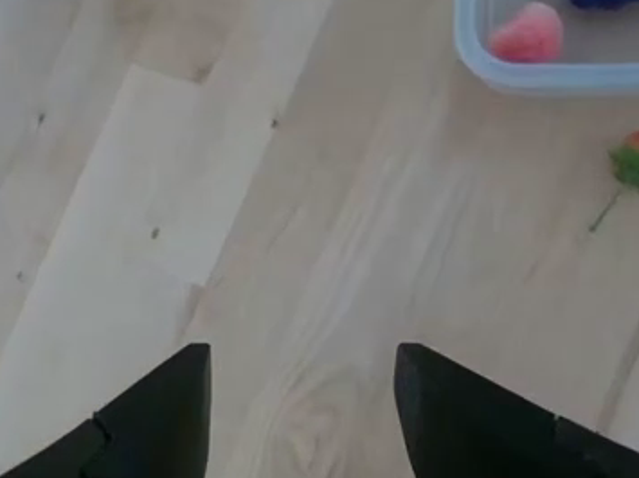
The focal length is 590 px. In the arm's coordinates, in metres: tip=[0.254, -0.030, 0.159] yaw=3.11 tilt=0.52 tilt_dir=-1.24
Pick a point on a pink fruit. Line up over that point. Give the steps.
Pink fruit: at (528, 40)
Where the gripper would land: (351, 358)
Gap right in the image ≈ 0.081 m
Gap up in the image ≈ 0.135 m
Image right, in the arm's axes = (cos(yaw), sin(yaw)) = (cos(3.11), sin(3.11)) = (-1.000, 0.032)
Image up, in the arm's axes = (-sin(yaw), cos(yaw)) = (-0.032, -1.000)
Move = gap right × image right + gap up × image up = 0.081 × (-1.000, 0.032) + 0.135 × (-0.032, -1.000) = (-0.085, -0.132) m
New position = tip + move = (0.254, -0.030) + (-0.085, -0.132) = (0.169, -0.162) m
Distance to move = √((-0.085)² + (-0.132)²) = 0.157 m
Lined up already (within 0.02 m)? 0.157 ≥ 0.02, so no
